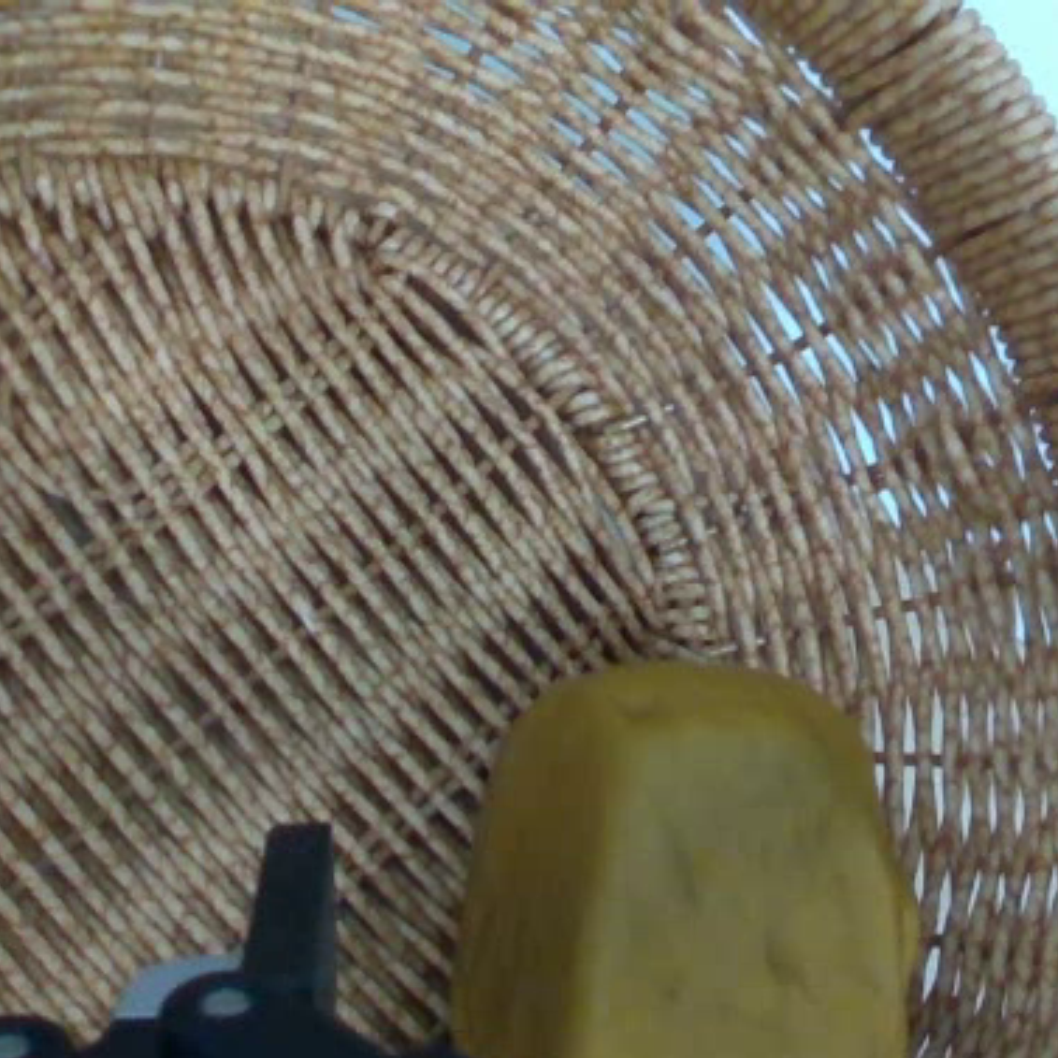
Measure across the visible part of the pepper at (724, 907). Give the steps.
Physical size ≈ 6.6 cm
Edge pixels: (466, 888), (920, 923)
Size in the image = √((920 - 466)² + (923 - 888)²) = 455 px
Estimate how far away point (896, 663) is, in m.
0.268
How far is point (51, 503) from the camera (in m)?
0.257
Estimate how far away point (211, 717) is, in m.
0.259
